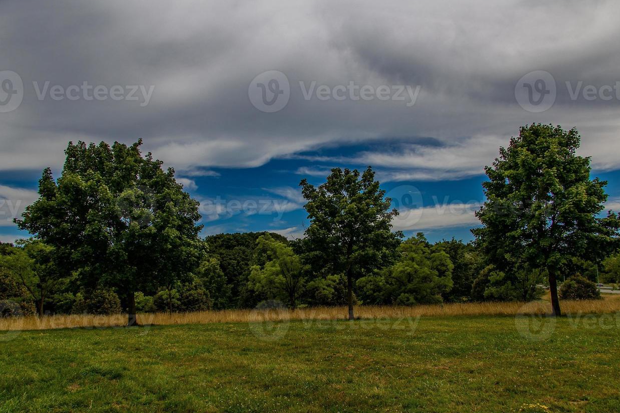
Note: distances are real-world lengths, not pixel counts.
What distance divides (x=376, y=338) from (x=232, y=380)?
10.1 m

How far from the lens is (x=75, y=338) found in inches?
685

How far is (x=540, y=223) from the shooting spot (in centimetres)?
2661

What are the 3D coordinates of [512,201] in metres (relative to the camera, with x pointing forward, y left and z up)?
(27.87, -16.85, 0.29)

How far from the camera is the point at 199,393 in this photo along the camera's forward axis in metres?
9.21

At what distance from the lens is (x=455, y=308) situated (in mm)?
31211

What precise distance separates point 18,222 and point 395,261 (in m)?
28.8

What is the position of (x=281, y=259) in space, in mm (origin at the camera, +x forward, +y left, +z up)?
(38524, 3321, -6285)

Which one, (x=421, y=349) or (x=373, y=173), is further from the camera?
(x=373, y=173)

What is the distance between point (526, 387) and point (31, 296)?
143 ft

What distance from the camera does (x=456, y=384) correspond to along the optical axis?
977cm

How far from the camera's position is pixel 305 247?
95.7ft

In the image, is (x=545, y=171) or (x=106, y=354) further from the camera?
(x=545, y=171)

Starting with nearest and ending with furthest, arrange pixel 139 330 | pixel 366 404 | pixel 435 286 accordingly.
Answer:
pixel 366 404, pixel 139 330, pixel 435 286

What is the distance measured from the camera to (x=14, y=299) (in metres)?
31.6

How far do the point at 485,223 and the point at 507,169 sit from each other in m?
5.20

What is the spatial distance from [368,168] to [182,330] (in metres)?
20.5

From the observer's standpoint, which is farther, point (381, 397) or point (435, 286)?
point (435, 286)

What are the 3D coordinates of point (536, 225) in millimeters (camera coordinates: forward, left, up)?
(25582, -17260, -1498)

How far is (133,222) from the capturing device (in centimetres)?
2278

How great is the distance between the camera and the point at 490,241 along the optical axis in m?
29.1

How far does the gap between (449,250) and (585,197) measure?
2010 inches

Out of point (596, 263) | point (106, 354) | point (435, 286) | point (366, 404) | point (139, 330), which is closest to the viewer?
point (366, 404)
